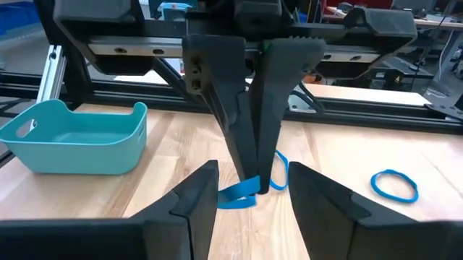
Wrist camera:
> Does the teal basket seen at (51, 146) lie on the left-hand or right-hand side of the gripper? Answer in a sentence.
Compared with the jaws, the teal basket is off to the left.
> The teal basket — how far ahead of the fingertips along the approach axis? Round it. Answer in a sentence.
Projected onto the approach axis, the distance from the fingertips to the teal basket comes to 14 cm.
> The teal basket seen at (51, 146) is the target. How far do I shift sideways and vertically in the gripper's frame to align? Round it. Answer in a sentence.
To line the gripper up with the teal basket seen at (51, 146) in its own frame, it should move 21 cm left and 5 cm down.
